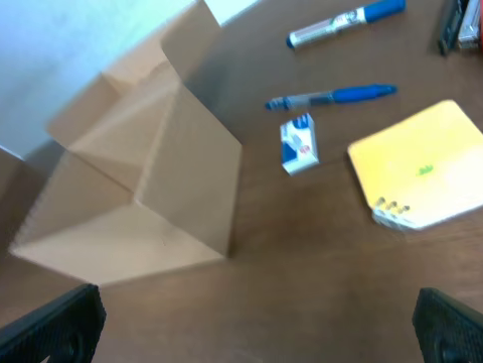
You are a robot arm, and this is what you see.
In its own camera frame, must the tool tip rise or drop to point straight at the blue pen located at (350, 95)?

Up

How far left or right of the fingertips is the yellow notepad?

0.111 m right

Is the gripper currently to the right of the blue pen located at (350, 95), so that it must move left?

Nope

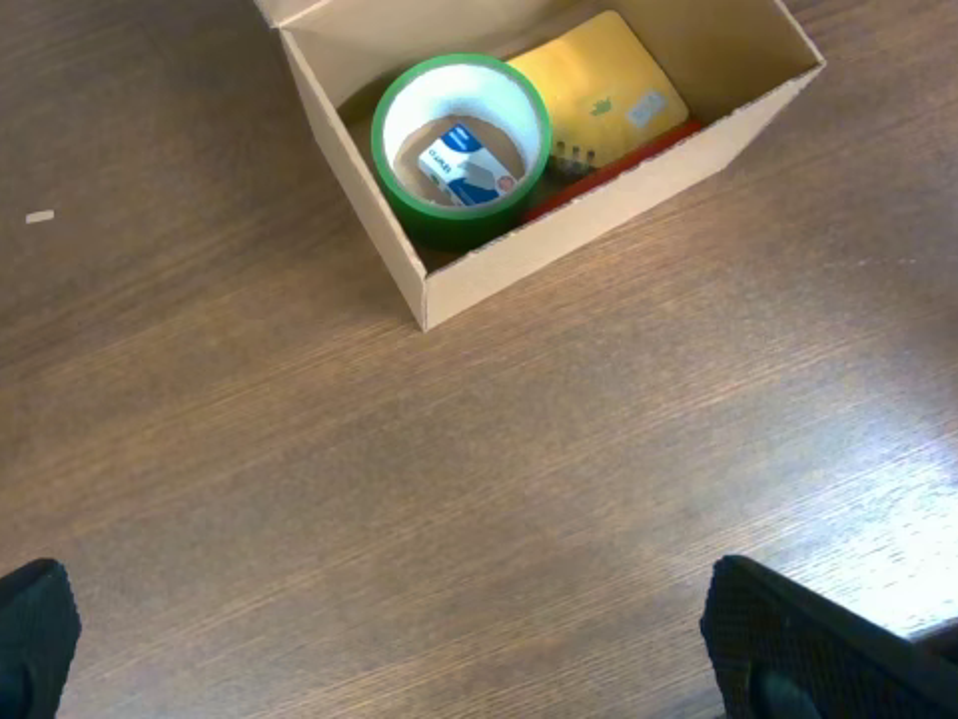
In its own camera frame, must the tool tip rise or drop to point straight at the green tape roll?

Up

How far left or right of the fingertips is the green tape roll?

0.034 m right

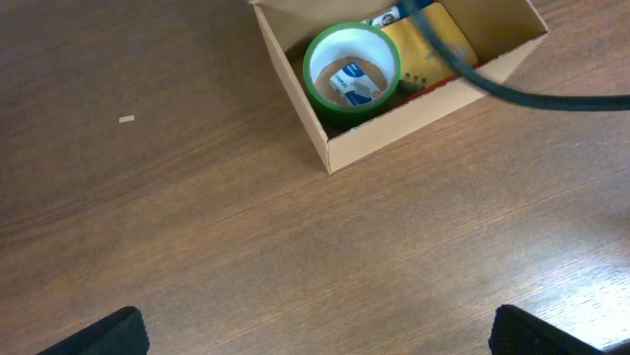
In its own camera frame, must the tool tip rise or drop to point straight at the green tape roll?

Up

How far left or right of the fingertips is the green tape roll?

0.029 m right

